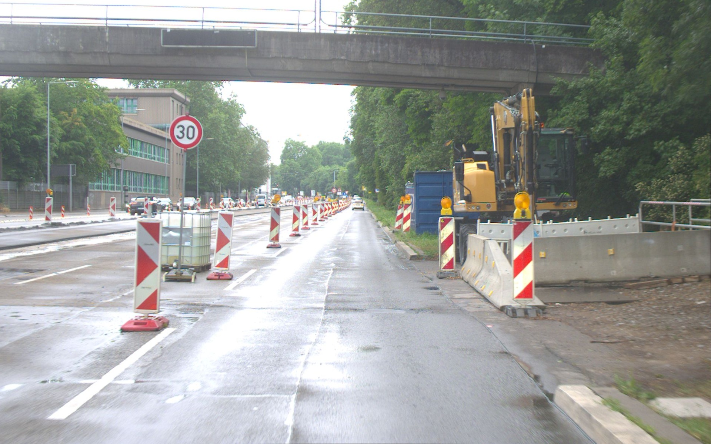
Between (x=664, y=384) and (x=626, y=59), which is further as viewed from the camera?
(x=626, y=59)

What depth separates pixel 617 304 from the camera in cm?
1824

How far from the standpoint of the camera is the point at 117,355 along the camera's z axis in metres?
11.9

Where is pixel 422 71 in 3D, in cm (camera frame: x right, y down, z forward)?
(183, -382, 3331)

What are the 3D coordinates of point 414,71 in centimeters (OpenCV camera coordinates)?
(162, -382, 3334)

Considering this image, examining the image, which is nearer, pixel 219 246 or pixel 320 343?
pixel 320 343

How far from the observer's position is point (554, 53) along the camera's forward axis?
3320 cm

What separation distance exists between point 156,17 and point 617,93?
476 inches

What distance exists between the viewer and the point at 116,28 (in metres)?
33.1

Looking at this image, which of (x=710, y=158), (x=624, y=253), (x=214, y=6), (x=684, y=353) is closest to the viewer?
(x=684, y=353)

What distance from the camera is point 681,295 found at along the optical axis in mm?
18498

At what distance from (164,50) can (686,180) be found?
44.7ft

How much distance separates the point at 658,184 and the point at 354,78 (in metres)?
8.90

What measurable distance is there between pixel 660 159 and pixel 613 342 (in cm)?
1875

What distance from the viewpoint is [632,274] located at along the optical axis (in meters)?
21.3

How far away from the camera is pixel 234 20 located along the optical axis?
3335 centimetres

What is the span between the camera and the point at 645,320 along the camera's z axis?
15418 mm

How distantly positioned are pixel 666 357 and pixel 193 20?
23100 mm

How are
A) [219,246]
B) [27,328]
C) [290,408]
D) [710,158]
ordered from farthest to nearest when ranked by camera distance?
[710,158], [219,246], [27,328], [290,408]

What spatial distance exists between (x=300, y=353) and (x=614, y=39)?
71.4 feet

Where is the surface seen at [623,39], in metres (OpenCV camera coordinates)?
(6.80, -4.46, 31.97)

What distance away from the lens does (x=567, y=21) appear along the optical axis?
38.1 meters
